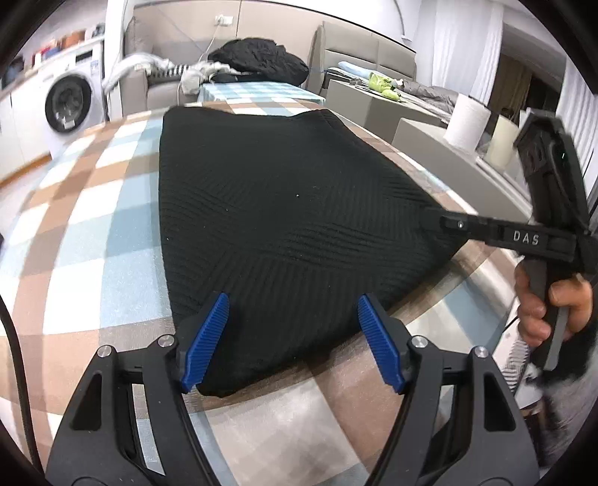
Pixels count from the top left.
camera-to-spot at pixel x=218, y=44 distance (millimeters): 1582
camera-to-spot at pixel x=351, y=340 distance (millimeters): 145
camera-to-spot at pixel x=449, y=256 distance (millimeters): 185
